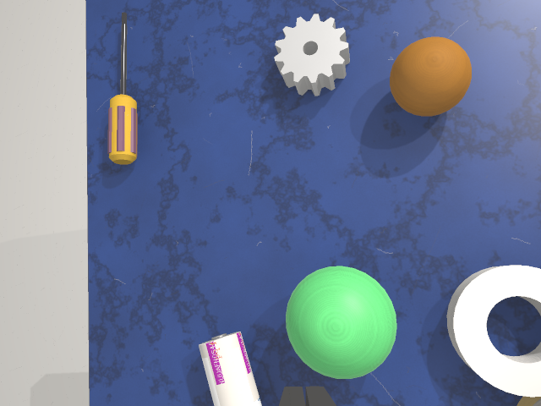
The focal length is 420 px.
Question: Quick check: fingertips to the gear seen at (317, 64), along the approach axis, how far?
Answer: Around 0.172 m to go.

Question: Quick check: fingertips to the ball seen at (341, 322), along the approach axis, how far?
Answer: Around 0.085 m to go.

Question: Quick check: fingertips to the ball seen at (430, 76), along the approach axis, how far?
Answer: Around 0.130 m to go.

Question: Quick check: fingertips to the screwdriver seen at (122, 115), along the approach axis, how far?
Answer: Around 0.197 m to go.

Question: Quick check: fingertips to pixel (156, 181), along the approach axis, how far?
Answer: Around 0.195 m to go.

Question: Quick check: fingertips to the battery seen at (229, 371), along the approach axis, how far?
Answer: Around 0.118 m to go.

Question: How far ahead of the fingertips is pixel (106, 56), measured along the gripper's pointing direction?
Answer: 0.240 m along the approach axis.

